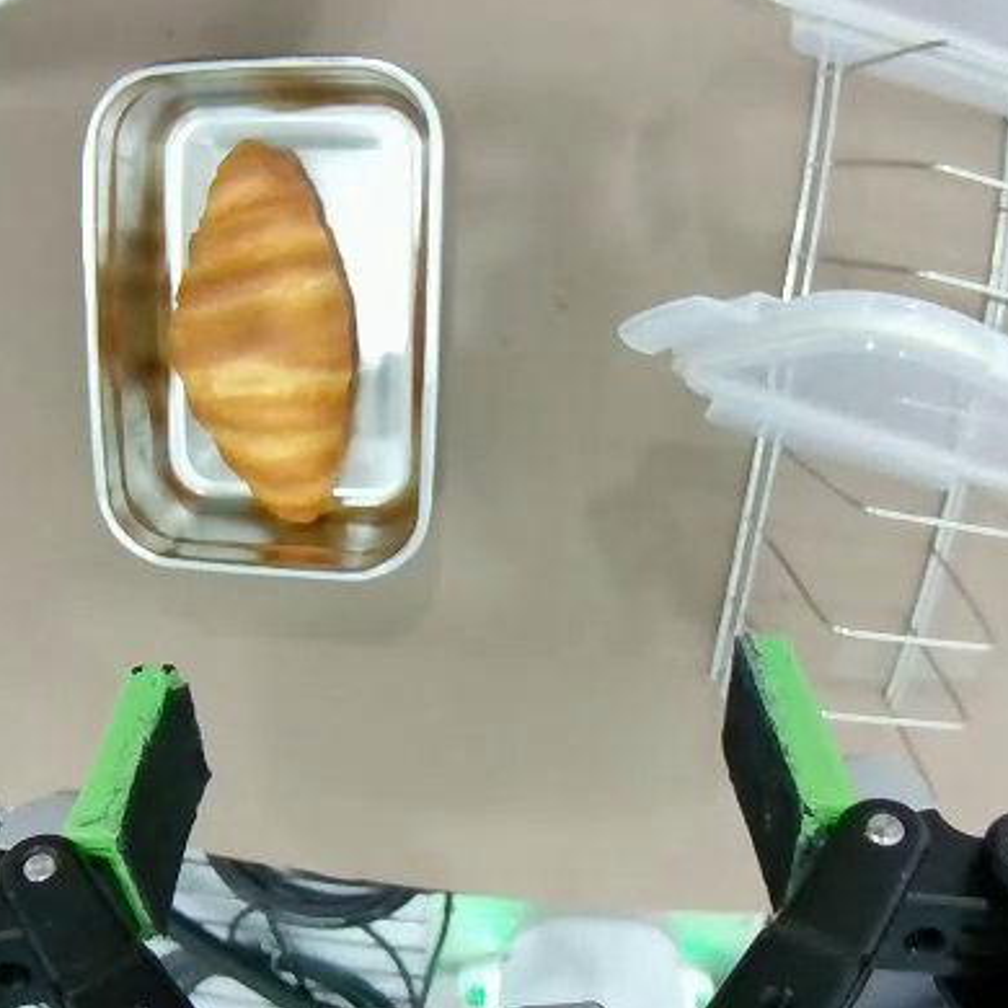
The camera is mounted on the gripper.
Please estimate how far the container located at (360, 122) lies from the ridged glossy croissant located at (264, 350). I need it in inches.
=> 3.9 inches
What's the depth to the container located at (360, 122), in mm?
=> 352 millimeters
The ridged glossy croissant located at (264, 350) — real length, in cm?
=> 13.8 centimeters
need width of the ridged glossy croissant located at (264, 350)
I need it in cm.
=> 6.8 centimeters
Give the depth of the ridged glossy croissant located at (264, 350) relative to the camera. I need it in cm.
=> 32.9 centimeters
